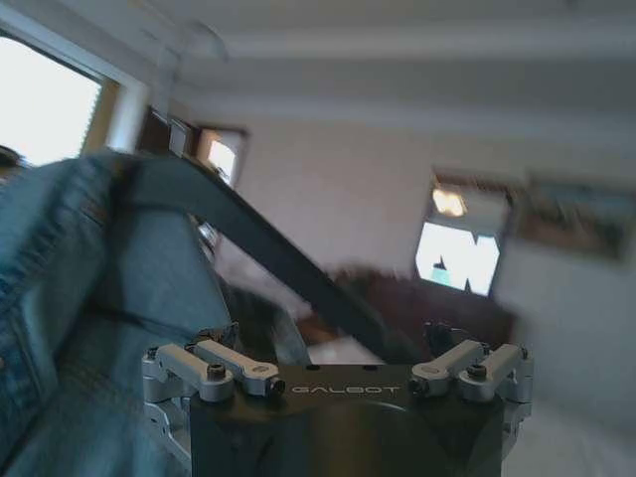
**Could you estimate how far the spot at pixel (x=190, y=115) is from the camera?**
4.81 meters.

